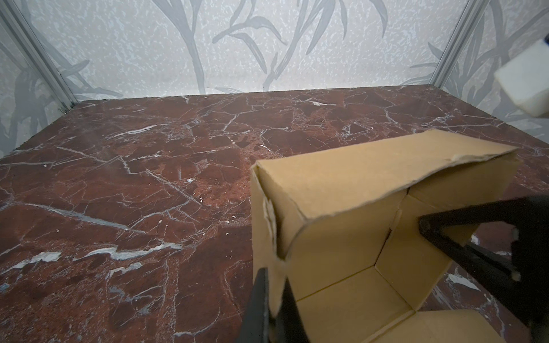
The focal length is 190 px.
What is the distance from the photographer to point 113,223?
0.877 feet

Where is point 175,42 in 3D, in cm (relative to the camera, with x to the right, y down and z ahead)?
(-27.4, -33.4, 53.7)

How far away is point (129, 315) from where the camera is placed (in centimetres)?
19.2

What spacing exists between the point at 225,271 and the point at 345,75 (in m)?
0.66

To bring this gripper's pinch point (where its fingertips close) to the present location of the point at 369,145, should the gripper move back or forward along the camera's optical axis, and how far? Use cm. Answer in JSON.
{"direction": "forward", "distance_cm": 1.7}

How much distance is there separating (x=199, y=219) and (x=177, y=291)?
3.36 inches

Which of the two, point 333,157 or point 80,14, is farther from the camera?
point 80,14

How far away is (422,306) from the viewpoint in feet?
0.65

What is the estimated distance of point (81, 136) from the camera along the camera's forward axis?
42.3cm

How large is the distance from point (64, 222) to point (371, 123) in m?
0.59

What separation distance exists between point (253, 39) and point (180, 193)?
47.0 centimetres

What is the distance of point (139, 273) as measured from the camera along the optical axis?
220 millimetres

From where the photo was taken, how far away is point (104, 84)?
1.893 feet

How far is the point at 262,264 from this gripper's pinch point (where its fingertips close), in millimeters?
11

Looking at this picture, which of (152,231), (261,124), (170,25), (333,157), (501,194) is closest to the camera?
(333,157)

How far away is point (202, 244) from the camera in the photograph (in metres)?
0.24

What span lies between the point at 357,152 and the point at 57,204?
420mm

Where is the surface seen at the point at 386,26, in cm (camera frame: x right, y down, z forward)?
(33.8, -40.3, 57.6)

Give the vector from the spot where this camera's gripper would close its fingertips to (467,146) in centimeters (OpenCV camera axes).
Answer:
(11.5, -6.4, 1.9)

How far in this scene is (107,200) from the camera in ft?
0.97

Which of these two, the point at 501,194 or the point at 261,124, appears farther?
the point at 261,124

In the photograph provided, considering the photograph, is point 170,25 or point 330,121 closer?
point 330,121

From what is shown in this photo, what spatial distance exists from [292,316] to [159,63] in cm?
69.1

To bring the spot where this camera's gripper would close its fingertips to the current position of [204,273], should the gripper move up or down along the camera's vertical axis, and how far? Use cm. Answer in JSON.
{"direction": "down", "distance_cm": 6.0}

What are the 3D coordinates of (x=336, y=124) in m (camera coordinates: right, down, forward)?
(0.152, -0.104, 0.464)

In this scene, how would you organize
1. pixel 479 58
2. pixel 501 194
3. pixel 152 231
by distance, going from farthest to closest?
pixel 479 58
pixel 152 231
pixel 501 194

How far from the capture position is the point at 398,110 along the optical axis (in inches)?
20.41
